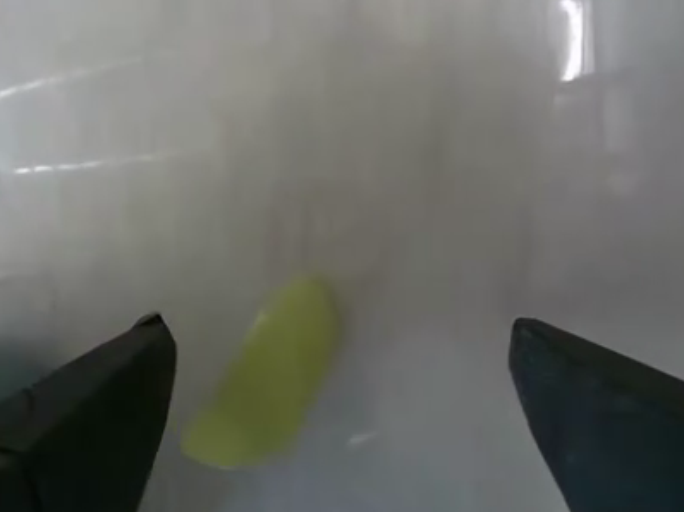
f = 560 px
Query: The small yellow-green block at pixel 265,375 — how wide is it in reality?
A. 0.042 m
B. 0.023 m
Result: B
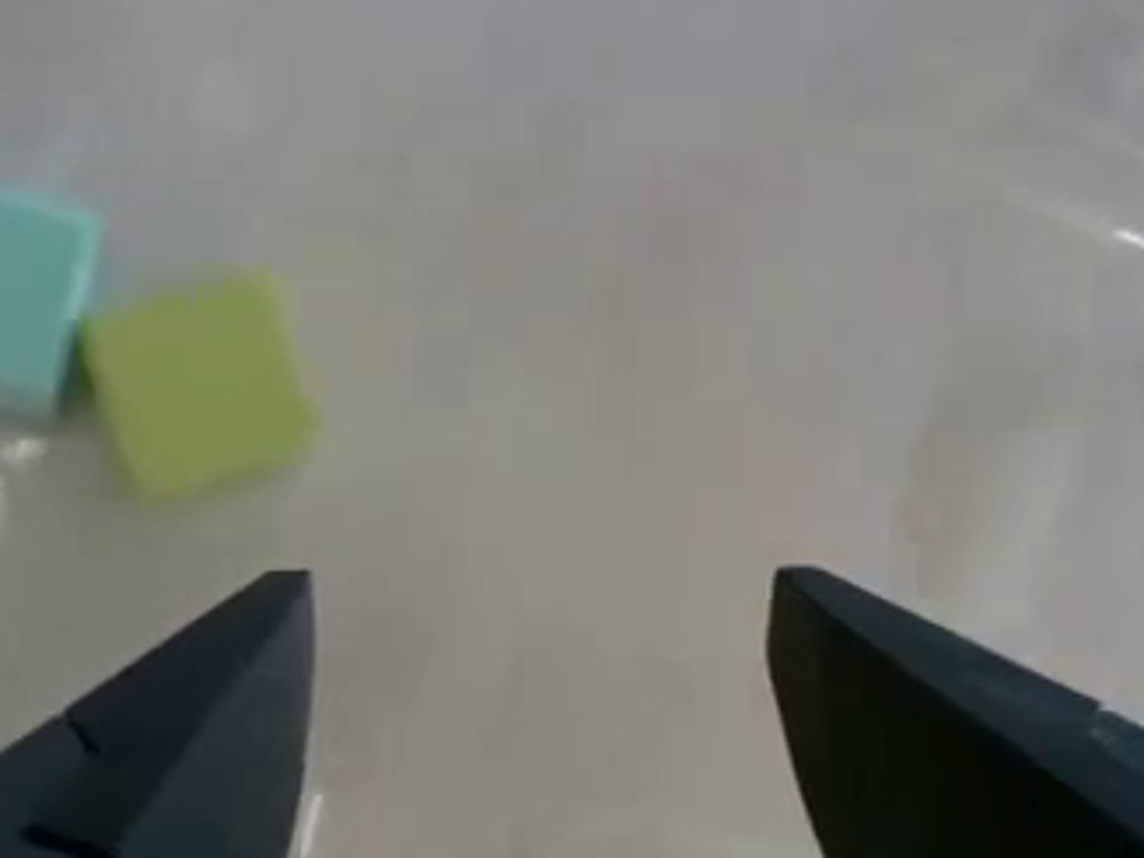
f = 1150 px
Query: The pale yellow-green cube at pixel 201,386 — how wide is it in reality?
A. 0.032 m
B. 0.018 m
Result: A
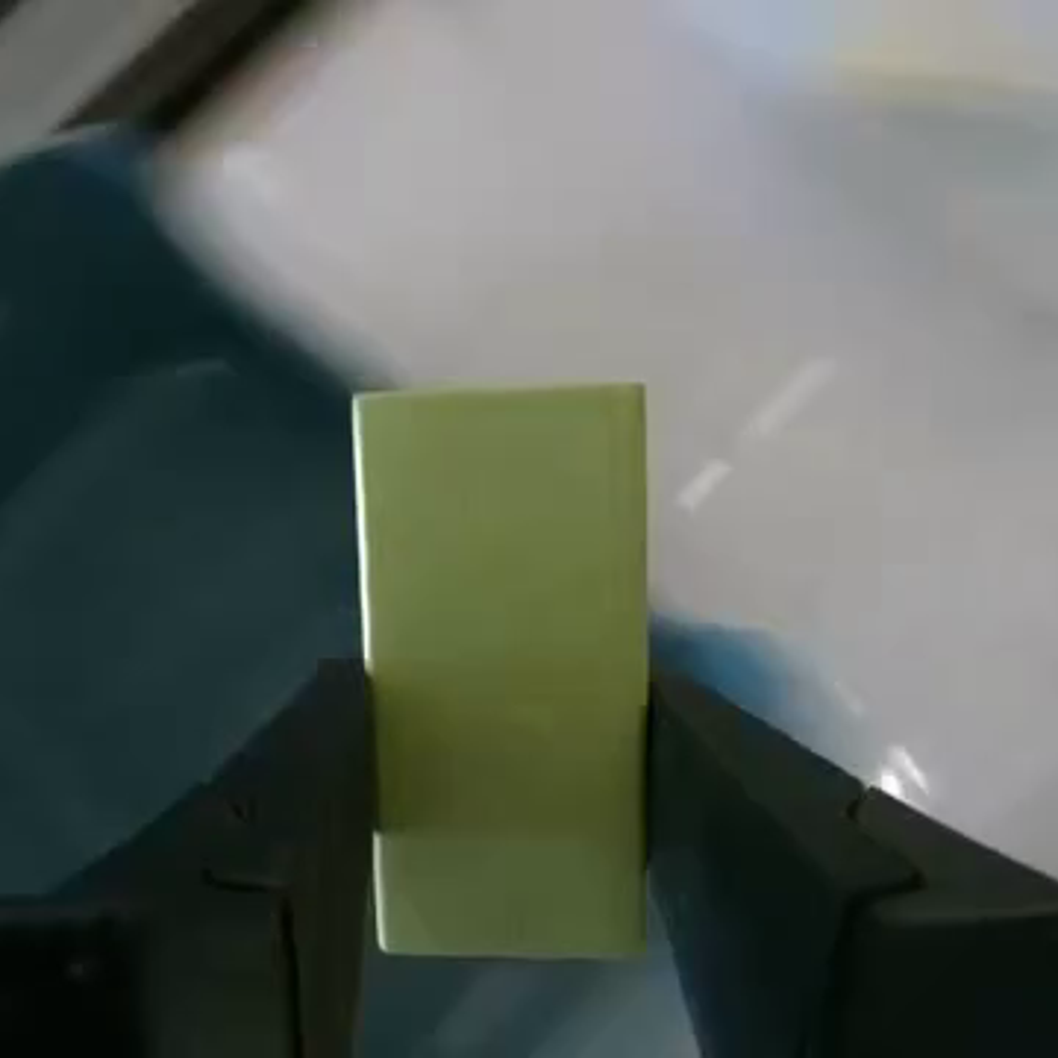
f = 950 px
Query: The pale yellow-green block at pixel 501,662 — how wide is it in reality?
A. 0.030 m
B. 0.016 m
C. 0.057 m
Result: A
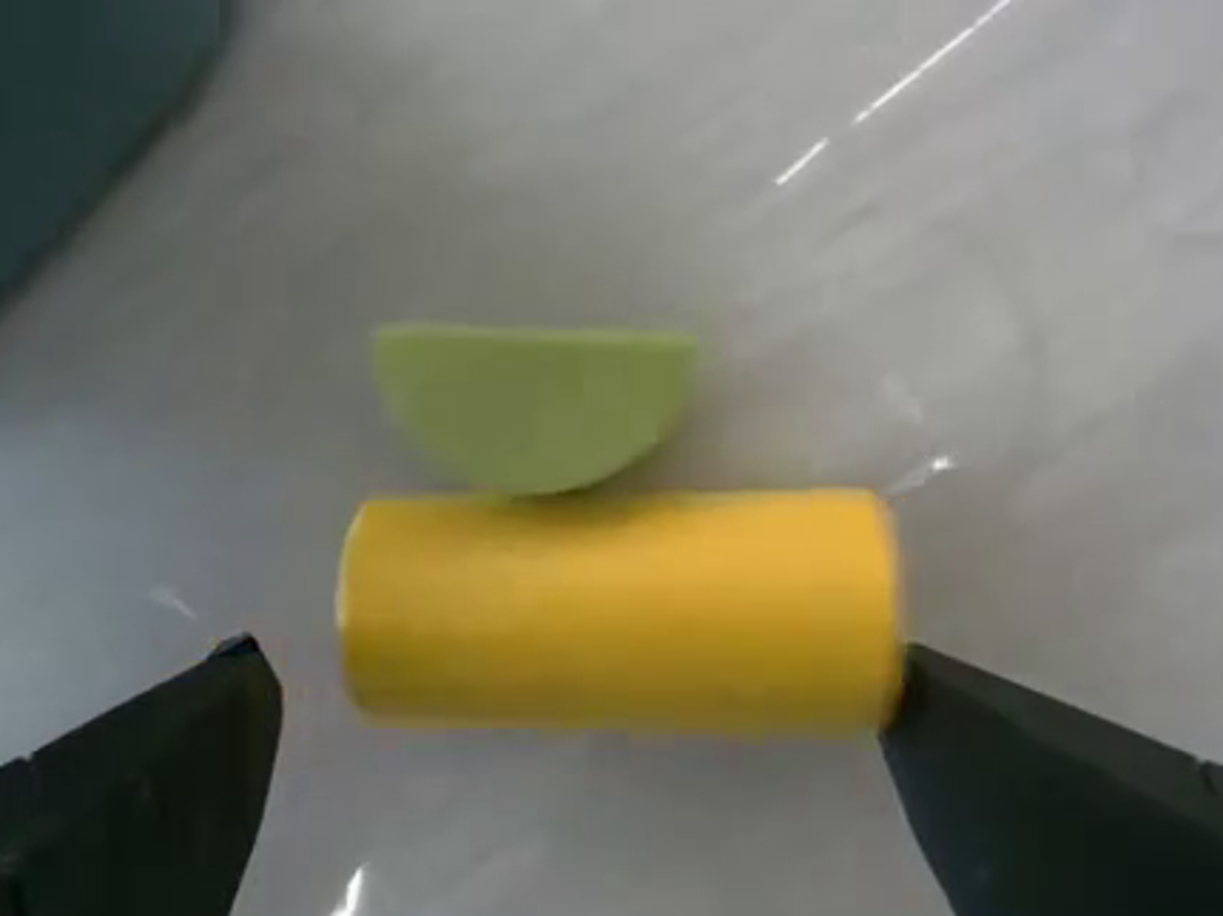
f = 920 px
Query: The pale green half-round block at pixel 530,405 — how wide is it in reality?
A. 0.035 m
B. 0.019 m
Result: B
